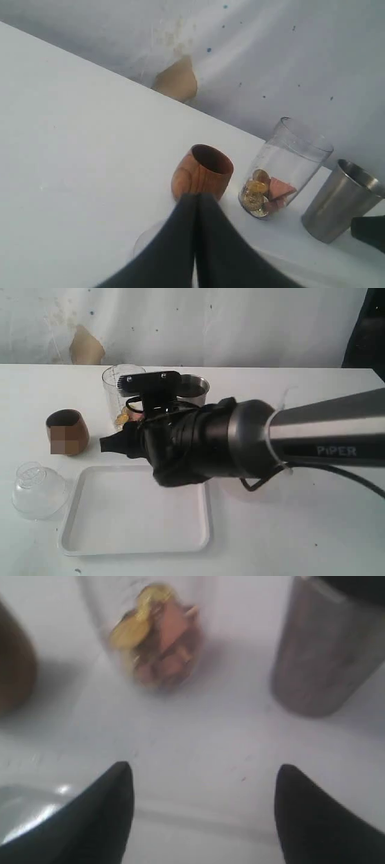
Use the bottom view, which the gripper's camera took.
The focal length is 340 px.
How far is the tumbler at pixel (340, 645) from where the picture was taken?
~18.7 centimetres
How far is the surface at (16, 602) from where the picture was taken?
~34.9 centimetres
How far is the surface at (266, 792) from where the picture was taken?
~24.1 centimetres
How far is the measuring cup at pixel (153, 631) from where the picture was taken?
~22.8 centimetres
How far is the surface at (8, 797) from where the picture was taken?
~25.0 centimetres
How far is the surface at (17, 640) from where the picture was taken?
~24.5 centimetres
